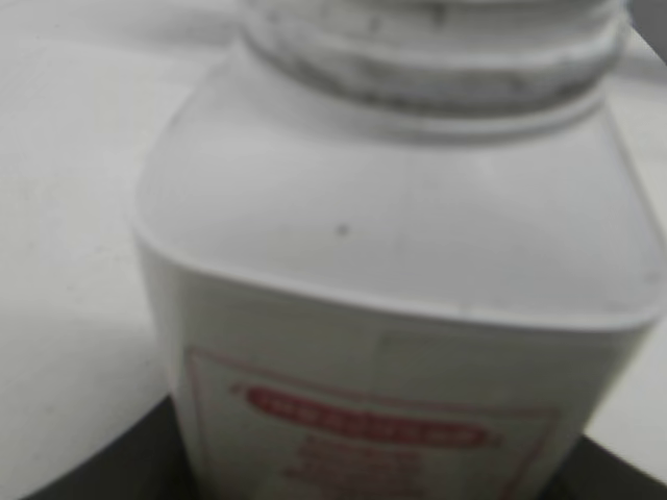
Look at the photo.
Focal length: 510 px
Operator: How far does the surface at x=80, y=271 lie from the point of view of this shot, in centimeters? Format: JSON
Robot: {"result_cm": 16.3}
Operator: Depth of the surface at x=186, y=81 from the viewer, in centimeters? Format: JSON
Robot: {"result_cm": 26.8}
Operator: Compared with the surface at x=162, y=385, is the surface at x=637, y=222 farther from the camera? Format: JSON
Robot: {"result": true}
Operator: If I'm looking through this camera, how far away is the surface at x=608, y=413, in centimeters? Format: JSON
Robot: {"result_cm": 14.5}
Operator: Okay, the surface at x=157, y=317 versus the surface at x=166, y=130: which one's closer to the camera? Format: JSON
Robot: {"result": "surface at x=157, y=317"}
